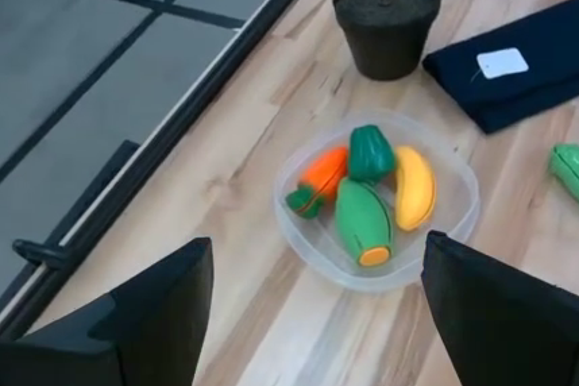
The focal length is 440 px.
- Determine the left-right offset of the green pepper from the fingertips.
- 8.3 cm right
- How far should I advance the hand so its fingertips are level with the green cucumber?
- ~26.5 cm
- Check whether the yellow banana sits less than 10 cm away from the jaw tips.
- No
- Estimate how much forward motion is left before the fingertips come level with the orange carrot.
- ~31.5 cm
